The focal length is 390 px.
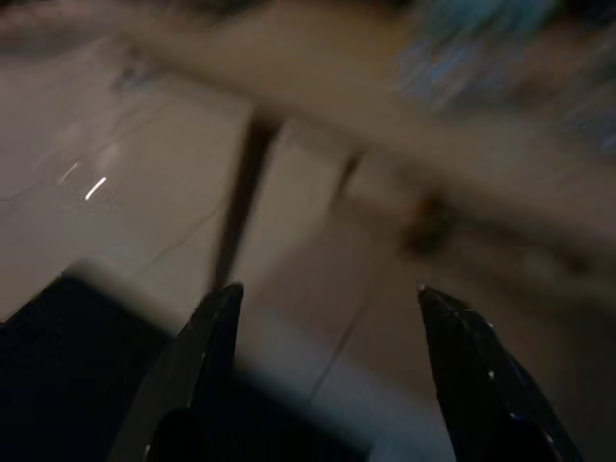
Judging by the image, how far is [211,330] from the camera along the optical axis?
0.08m

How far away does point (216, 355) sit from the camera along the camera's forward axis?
82mm

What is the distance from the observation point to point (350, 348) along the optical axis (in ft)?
2.65

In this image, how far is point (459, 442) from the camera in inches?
3.24

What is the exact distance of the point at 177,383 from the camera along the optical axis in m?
0.07

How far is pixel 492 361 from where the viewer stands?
3.00 inches

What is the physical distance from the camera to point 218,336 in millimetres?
84

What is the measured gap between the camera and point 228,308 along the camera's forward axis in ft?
0.32

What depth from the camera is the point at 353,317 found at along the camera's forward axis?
82.2 centimetres
